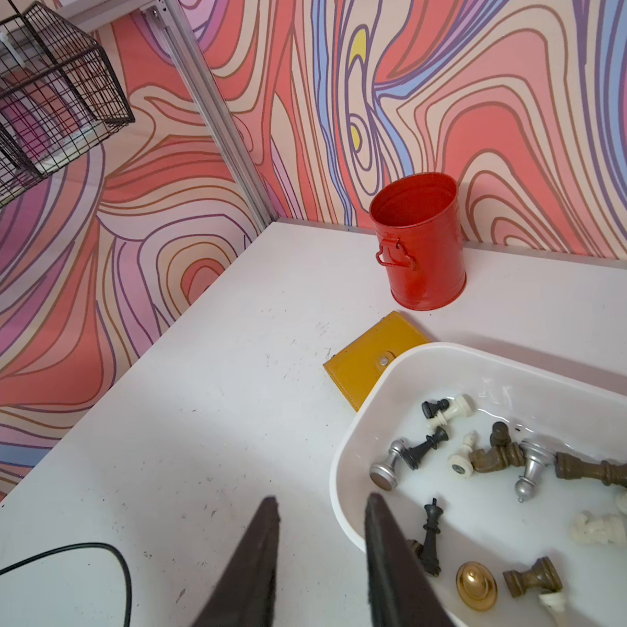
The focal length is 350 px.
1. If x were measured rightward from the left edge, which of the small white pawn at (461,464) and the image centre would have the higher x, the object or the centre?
The object
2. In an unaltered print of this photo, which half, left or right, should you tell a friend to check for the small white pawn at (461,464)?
Right
